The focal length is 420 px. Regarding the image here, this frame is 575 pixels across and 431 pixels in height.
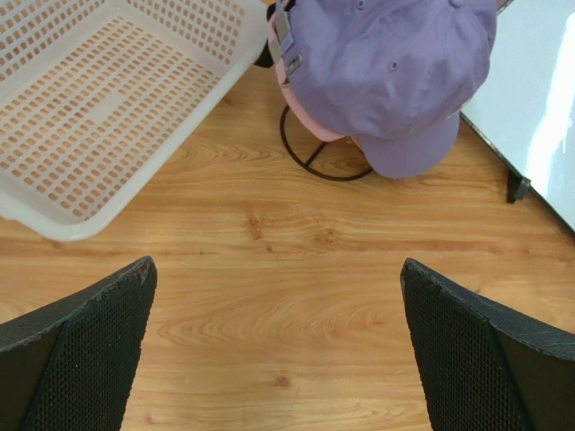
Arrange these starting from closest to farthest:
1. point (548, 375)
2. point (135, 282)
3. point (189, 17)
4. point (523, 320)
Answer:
point (548, 375) < point (523, 320) < point (135, 282) < point (189, 17)

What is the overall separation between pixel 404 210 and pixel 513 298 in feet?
0.575

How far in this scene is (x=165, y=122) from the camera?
1.662 feet

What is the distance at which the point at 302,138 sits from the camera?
1.810ft

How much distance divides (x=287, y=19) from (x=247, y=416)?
0.372 metres

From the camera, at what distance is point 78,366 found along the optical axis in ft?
0.298

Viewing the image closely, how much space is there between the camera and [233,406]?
40.8 centimetres

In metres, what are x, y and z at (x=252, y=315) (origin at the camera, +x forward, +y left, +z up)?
(0.446, 0.037, -0.107)

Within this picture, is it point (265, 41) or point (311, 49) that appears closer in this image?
point (311, 49)

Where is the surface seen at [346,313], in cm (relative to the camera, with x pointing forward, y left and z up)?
(47.2, -6.6, -11.0)

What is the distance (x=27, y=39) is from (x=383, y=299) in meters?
0.492

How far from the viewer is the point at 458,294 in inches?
4.22

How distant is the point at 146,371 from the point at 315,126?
0.943 ft

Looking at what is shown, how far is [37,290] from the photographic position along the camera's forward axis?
406mm

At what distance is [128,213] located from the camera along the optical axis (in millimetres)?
457

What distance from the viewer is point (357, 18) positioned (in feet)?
1.115

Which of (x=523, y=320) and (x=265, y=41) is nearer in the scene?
(x=523, y=320)

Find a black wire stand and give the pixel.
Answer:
[317,160]
